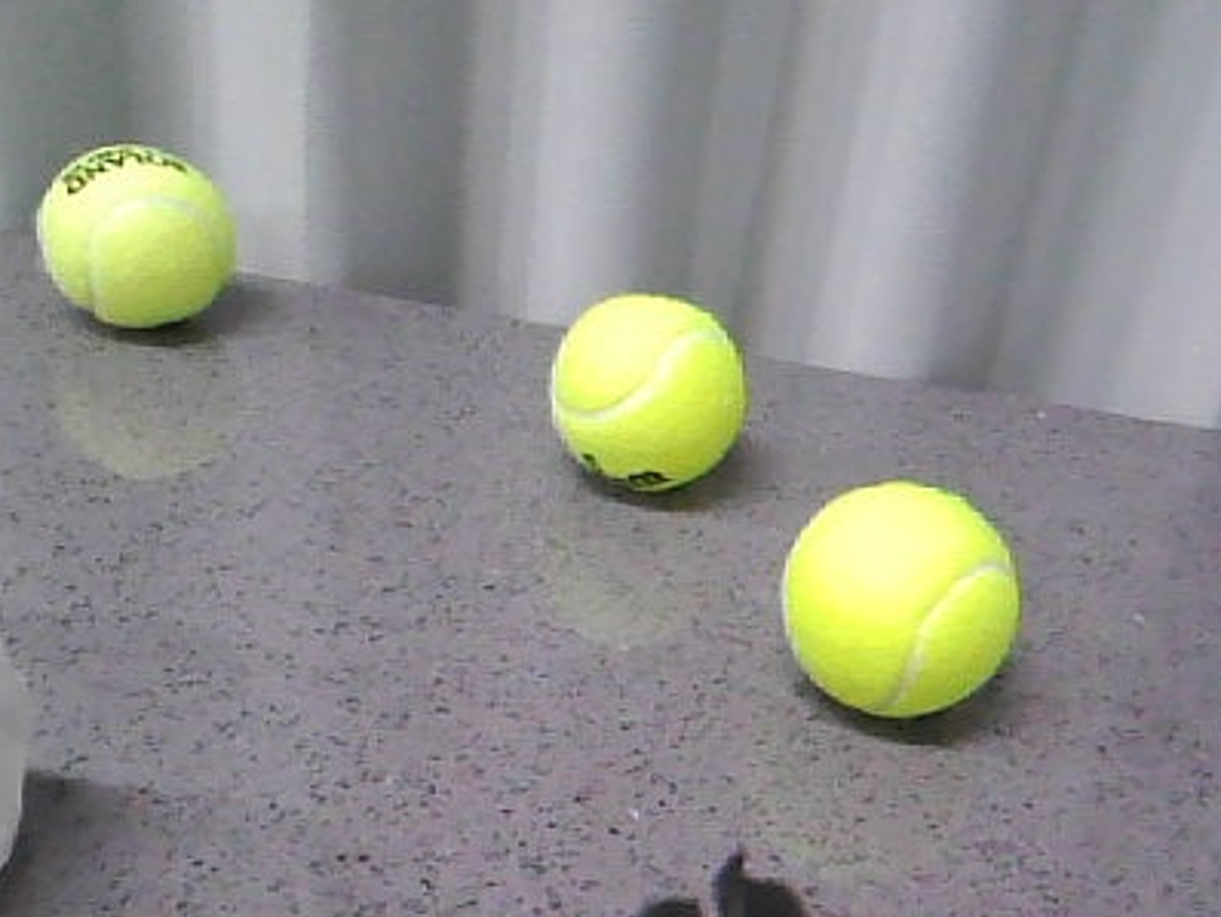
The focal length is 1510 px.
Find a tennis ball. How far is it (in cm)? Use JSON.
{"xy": [133, 225], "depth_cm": 53.9}
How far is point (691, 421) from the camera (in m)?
0.501
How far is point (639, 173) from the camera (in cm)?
61.8
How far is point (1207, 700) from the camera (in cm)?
46.7
